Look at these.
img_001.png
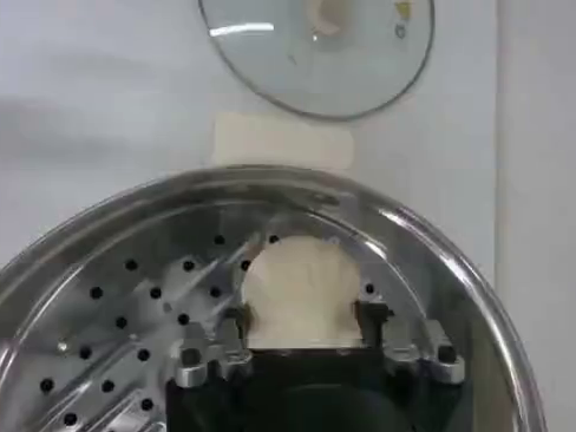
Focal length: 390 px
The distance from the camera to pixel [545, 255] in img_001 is 0.47 m.
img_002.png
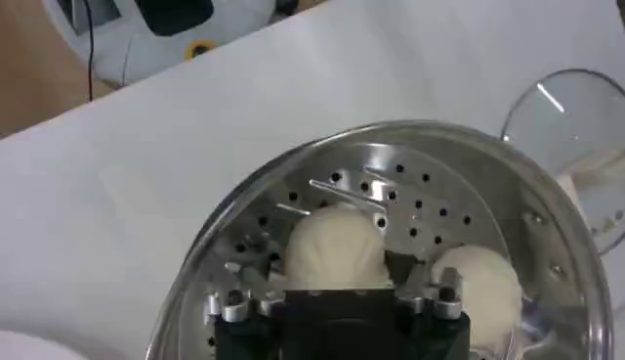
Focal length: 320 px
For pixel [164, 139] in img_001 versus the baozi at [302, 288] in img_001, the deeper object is pixel [164, 139] in img_001.
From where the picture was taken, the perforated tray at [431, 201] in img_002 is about 0.25 m away.
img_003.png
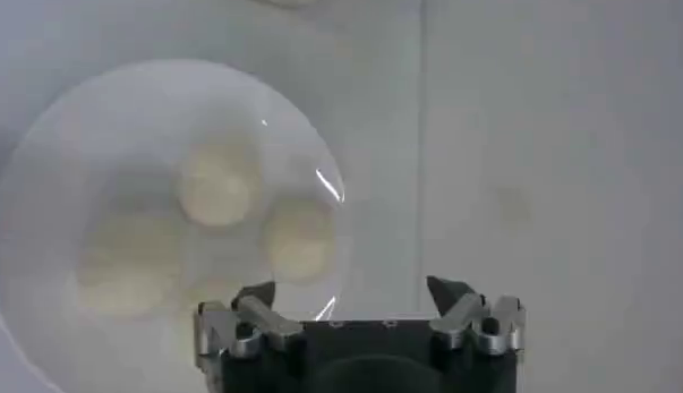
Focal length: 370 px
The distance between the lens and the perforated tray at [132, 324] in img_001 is 0.22 m.
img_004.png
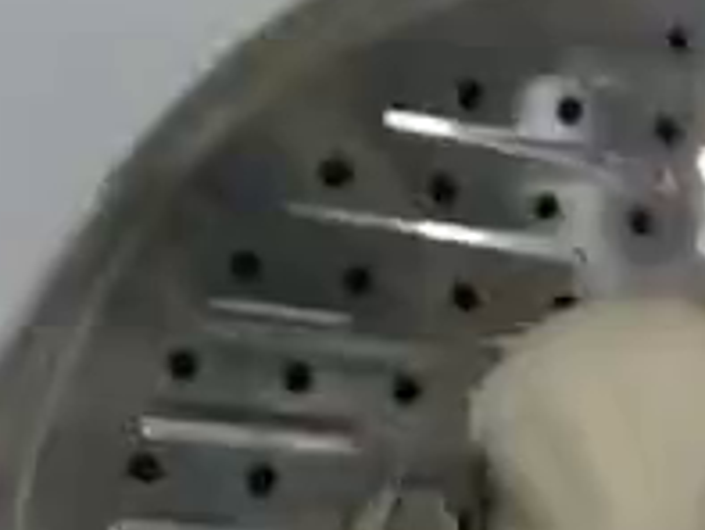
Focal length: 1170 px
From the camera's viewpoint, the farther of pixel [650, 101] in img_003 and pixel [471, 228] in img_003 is pixel [471, 228] in img_003.
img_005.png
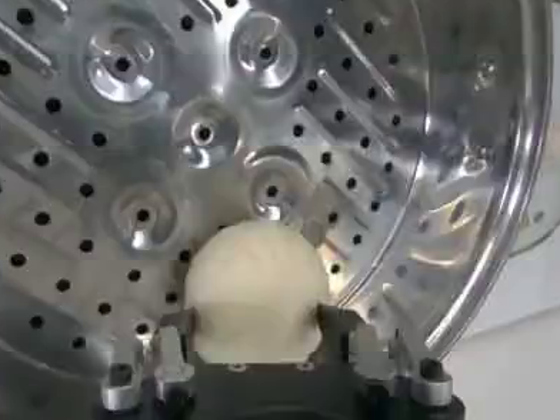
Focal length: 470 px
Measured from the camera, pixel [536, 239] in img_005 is 0.60 m away.
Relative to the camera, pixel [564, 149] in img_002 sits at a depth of 0.47 m.
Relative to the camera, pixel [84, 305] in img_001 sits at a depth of 0.22 m.
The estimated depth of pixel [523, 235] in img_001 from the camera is 0.46 m.
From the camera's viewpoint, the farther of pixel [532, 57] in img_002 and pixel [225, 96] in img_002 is pixel [532, 57] in img_002.
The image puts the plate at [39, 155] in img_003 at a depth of 0.27 m.
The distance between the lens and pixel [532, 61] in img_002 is 0.47 m.
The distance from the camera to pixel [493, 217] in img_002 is 0.26 m.
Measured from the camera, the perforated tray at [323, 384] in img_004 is 0.26 m away.
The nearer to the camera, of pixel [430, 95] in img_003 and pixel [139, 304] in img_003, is pixel [139, 304] in img_003.
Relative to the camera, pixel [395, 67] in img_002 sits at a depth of 0.41 m.
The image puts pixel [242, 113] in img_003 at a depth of 0.39 m.
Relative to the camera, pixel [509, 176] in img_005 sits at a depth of 0.25 m.
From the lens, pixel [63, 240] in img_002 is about 0.32 m away.
